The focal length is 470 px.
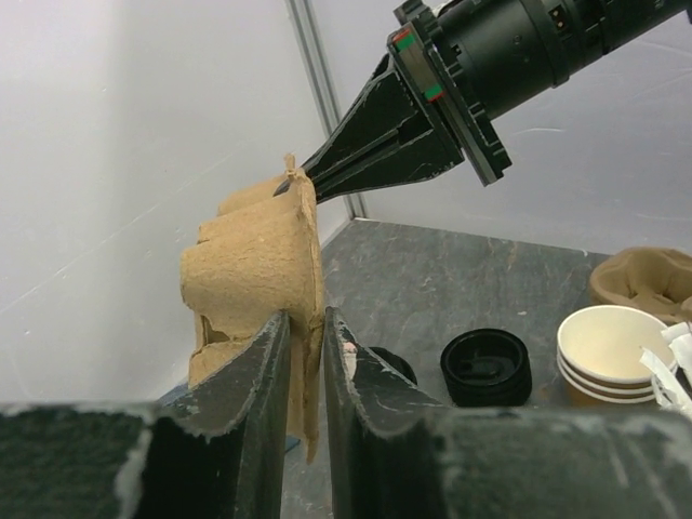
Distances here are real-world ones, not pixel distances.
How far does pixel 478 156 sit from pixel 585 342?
0.282m

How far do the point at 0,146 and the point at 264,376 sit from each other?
541 mm

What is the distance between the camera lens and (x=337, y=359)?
101mm

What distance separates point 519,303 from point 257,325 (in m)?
0.551

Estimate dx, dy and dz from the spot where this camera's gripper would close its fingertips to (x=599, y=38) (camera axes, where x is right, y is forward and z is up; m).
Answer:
(0.121, 0.058, 0.114)

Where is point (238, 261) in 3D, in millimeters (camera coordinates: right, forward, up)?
(-36, 152, -1)

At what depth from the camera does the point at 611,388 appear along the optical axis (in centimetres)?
39.2

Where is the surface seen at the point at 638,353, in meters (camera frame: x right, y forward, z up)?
(0.239, 0.400, -0.077)

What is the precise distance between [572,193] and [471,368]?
1.077 feet

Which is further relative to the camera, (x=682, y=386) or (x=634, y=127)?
(x=634, y=127)

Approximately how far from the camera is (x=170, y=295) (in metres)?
0.661

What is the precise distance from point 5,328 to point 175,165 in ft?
0.952

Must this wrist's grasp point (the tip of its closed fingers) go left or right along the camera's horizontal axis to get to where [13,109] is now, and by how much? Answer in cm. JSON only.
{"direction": "left", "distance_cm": 34.7}

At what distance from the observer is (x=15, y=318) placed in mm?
507

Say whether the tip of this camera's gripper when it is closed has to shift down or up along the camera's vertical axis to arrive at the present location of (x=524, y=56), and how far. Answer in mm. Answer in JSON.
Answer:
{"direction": "up", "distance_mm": 107}

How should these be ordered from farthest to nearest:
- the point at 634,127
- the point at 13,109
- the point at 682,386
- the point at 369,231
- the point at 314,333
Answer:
the point at 369,231
the point at 634,127
the point at 13,109
the point at 682,386
the point at 314,333

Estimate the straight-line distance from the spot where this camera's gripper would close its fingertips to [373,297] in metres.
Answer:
0.576

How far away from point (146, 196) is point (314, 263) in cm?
54.0

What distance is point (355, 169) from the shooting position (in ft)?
0.722

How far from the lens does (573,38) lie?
20.5 centimetres

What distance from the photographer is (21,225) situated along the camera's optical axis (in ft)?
1.635

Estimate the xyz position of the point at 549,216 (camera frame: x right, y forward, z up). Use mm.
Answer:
(307, 731, 65)

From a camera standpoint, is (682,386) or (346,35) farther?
(346,35)

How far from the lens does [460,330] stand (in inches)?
24.55

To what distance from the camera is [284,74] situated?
2.502ft

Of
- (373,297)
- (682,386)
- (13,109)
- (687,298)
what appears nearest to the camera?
(682,386)

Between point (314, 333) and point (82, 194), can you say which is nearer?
point (314, 333)
